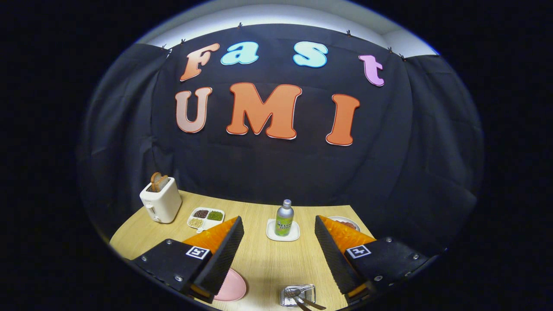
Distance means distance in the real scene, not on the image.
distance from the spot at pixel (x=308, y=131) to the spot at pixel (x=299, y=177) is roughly 28.4 centimeters
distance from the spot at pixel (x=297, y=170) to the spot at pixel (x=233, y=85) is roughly 60.1 centimeters
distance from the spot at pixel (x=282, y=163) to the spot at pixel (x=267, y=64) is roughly 59.3 centimeters
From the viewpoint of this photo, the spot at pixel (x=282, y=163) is 72.4 centimeters away.
